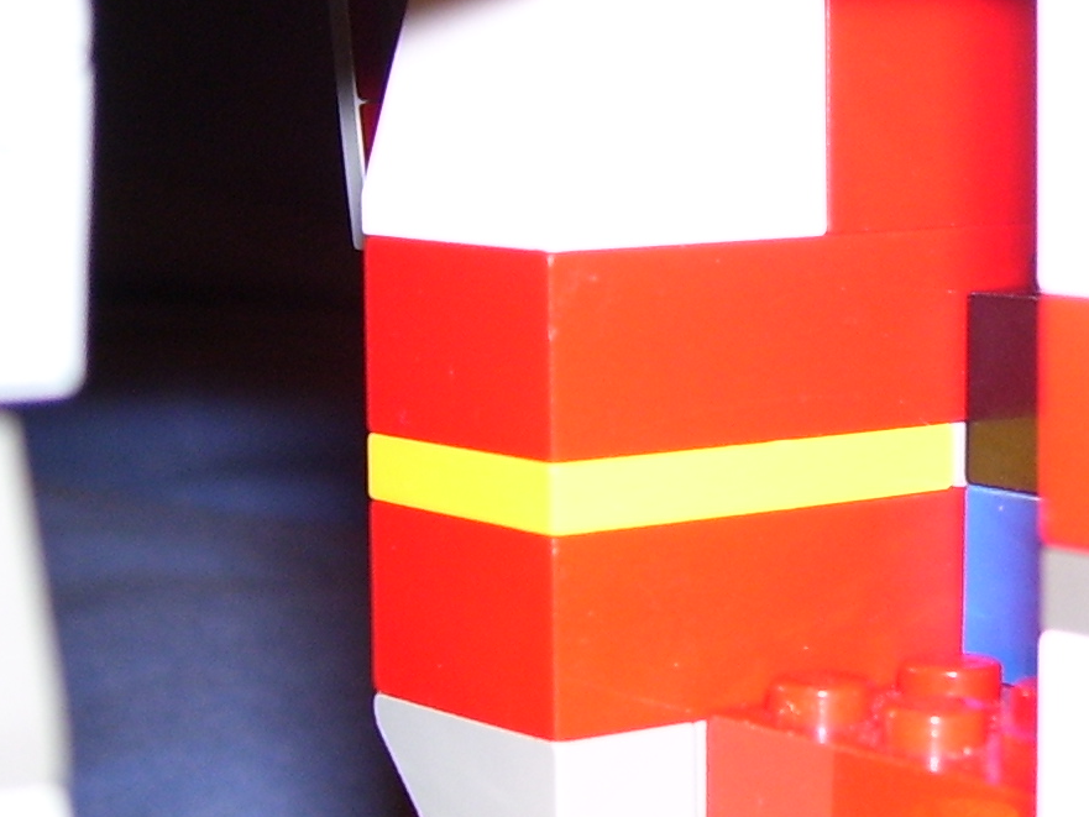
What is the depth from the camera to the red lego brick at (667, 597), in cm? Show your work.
Edges: (372, 623), (962, 608)
Physical size across the line of sight ≈ 2.9 cm
Apparent size = √((962 - 372)² + (623 - 608)²) = 590 px
Focal length ≈ 3410 px
Distance from the camera = focal length · physical size / apparent size = 3410 · 2.9 / 590 = 16.8 cm
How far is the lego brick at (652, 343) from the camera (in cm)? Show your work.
Edges: (366, 272), (1021, 260)
Physical size across the line of sight ≈ 3.3 cm
Apparent size = √((1021 - 366)² + (272 - 260)²) = 655 px
Distance from the camera = focal length · physical size / apparent size = 3410 · 3.3 / 655 = 17.2 cm
